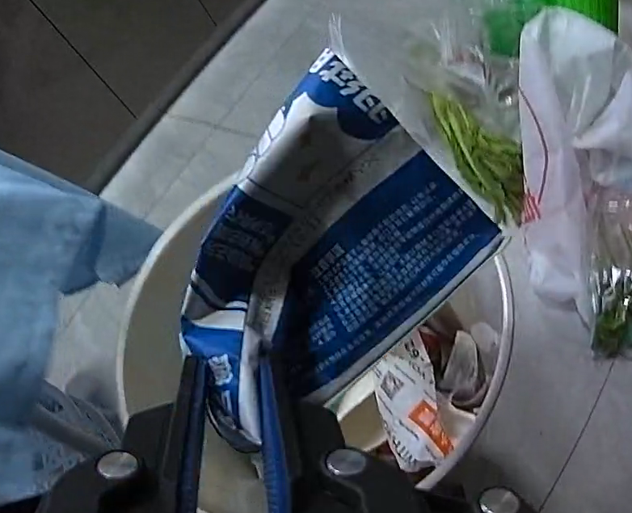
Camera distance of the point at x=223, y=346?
124 millimetres from the camera.
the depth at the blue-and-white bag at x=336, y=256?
Looks like 136 millimetres.
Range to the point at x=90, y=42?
Somewhere near 946 millimetres.
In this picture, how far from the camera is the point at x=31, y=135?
914 millimetres.
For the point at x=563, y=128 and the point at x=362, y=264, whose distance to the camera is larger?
Farther: the point at x=563, y=128
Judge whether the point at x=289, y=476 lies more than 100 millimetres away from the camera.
No.
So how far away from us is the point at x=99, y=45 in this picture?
Roughly 966 millimetres from the viewpoint.
